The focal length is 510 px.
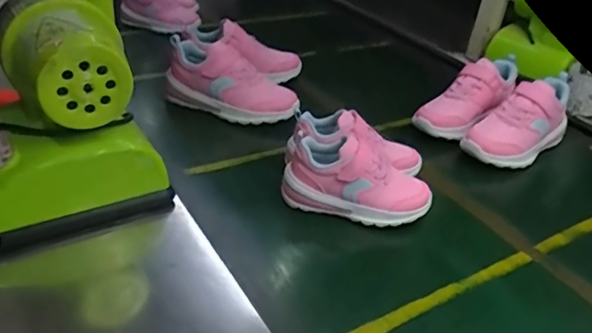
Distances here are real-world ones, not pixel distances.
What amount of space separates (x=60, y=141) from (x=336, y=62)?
0.80 m

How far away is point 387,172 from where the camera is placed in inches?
26.54

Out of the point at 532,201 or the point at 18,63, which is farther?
the point at 532,201

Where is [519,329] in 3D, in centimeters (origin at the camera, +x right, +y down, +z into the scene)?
(24.7, 18.0, 56.7)

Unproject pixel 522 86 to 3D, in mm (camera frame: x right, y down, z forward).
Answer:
(374, -133, 849)

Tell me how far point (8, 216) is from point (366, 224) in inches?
16.53

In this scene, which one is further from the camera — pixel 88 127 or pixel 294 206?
pixel 294 206

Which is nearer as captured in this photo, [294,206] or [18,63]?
[18,63]

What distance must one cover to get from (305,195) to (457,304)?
226mm

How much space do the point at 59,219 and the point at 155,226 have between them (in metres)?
0.11

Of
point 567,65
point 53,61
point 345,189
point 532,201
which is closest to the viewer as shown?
point 53,61

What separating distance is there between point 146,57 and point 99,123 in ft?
2.44

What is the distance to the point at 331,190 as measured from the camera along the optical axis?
666 mm

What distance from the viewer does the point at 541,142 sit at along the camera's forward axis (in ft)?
2.78

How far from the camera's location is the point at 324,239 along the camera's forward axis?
0.69 metres

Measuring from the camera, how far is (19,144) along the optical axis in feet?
1.85

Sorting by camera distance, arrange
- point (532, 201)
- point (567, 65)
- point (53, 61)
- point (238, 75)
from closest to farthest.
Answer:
point (53, 61) < point (238, 75) < point (567, 65) < point (532, 201)

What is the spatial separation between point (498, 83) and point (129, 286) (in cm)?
68.6

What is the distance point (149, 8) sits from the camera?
114.0 cm

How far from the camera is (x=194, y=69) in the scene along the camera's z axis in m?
0.86

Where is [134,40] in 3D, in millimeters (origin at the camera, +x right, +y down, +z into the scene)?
(-369, -288, 1173)

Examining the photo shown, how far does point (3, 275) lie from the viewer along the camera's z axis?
0.56 meters

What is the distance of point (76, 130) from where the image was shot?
0.57 m
